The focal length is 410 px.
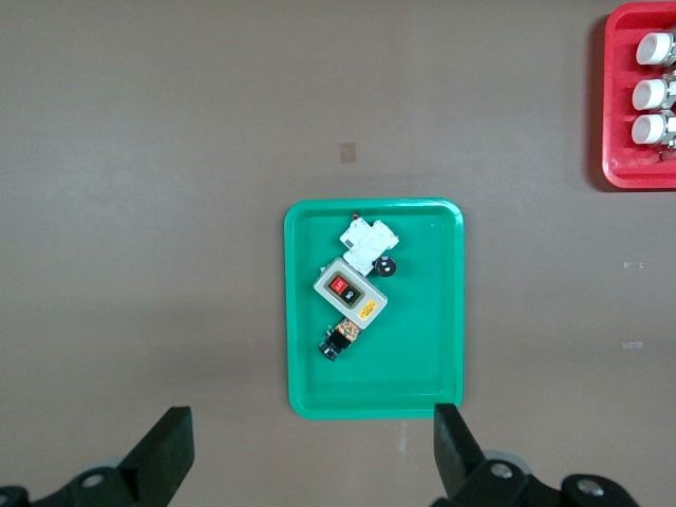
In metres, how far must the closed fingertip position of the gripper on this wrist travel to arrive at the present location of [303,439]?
0.54

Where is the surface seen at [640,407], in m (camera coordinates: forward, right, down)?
(0.645, 0.476, 0.237)

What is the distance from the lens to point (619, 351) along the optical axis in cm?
63.9

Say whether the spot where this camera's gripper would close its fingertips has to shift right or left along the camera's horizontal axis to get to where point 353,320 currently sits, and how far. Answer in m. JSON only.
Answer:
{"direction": "right", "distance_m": 0.027}

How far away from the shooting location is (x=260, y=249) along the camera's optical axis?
62.8 cm

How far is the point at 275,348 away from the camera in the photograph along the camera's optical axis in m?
0.64

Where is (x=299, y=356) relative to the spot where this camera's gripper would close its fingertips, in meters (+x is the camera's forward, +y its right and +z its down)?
(0.452, -0.053, 0.086)

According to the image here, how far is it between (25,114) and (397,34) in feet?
1.88

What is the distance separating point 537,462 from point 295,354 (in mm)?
427

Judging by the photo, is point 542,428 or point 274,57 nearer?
point 274,57

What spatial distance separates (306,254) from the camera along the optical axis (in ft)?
2.05

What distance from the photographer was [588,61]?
1.999 feet

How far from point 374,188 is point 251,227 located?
0.20 metres

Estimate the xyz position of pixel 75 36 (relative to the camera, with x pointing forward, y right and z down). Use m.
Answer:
(0.606, -0.397, -0.331)

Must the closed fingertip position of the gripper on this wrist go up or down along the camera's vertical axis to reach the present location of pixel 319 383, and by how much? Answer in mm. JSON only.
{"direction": "down", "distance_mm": 135}

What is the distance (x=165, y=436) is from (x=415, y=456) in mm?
610

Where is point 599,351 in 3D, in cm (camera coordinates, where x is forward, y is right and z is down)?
(63.9, 40.6, 14.7)

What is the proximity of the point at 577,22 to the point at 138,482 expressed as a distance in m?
0.76

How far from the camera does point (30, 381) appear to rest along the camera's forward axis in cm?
64.2

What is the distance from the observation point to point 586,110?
2.015 ft

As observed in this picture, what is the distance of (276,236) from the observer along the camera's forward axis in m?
0.63

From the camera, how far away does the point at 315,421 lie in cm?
64.6

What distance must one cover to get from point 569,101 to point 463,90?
0.16m
